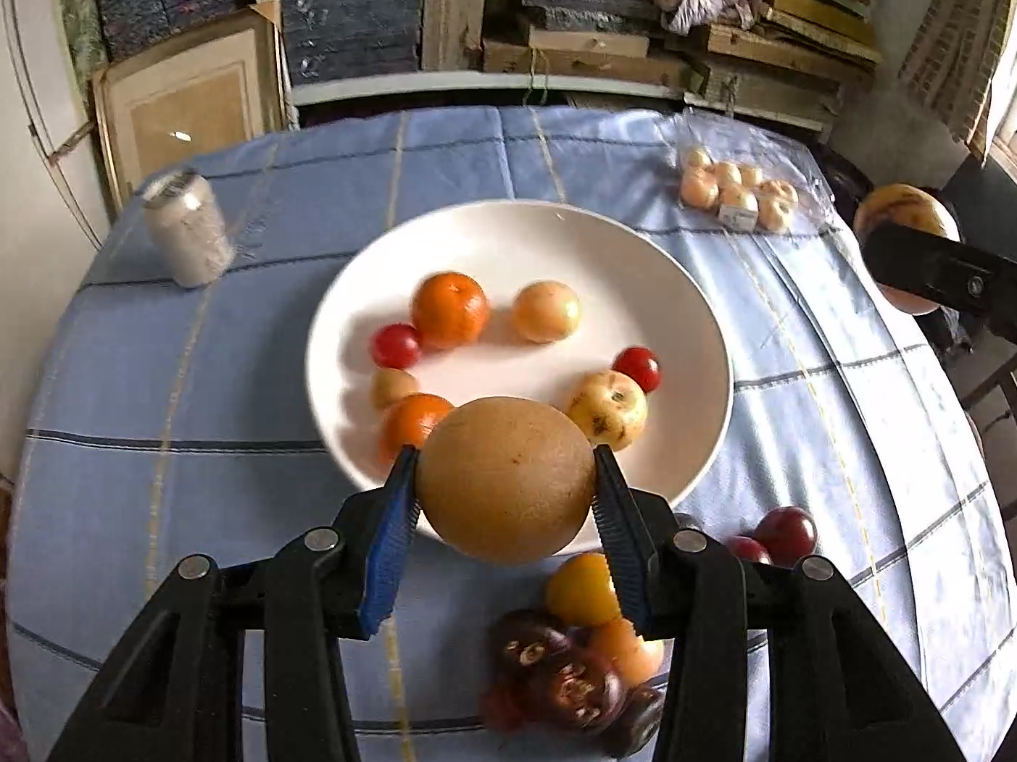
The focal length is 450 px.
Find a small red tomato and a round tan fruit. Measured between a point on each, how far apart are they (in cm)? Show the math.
Small red tomato: at (640, 363), depth ~ 24.8 cm
Round tan fruit: at (507, 469), depth ~ 9.5 cm
Gap across the image ~ 7.8 cm
Depth gap = 24.8 - 9.5 = 15.3 cm
Straight-line distance = sqrt(gap across the image**2 + depth gap**2) = sqrt(7.8**2 + 15.3**2) = 17.2 cm
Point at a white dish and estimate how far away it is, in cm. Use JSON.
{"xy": [640, 298], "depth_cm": 30.7}
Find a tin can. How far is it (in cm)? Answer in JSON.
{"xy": [180, 210], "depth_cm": 25.6}
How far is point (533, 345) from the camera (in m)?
0.29
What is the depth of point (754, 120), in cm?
117.2
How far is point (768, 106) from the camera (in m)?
1.10
